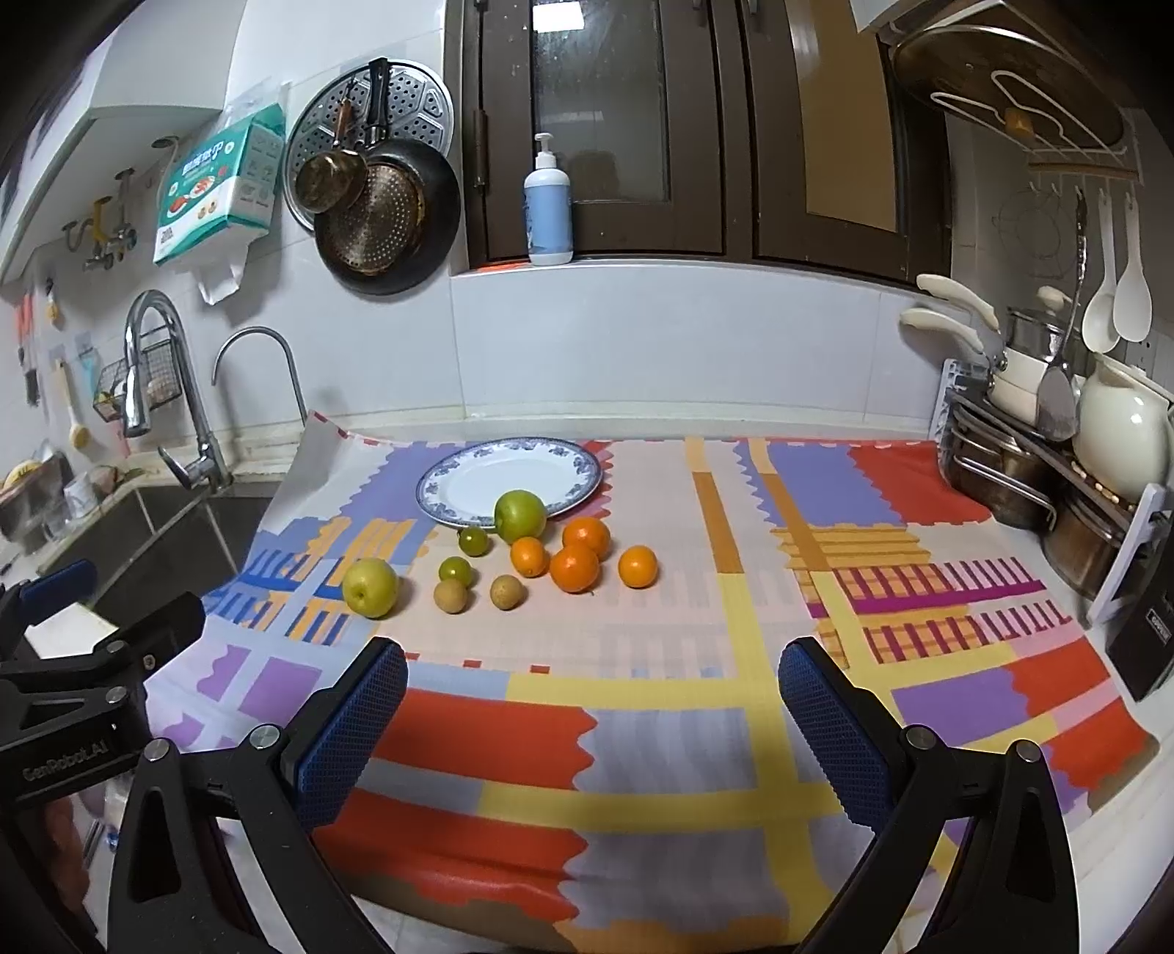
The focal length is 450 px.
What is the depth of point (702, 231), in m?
0.533
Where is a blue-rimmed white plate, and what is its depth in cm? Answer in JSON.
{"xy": [462, 488], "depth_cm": 52.7}
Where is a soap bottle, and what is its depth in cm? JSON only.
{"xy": [548, 187], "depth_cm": 46.3}
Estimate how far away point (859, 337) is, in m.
0.521
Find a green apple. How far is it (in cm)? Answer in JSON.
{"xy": [368, 584], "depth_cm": 32.4}
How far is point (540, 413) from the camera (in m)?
0.621
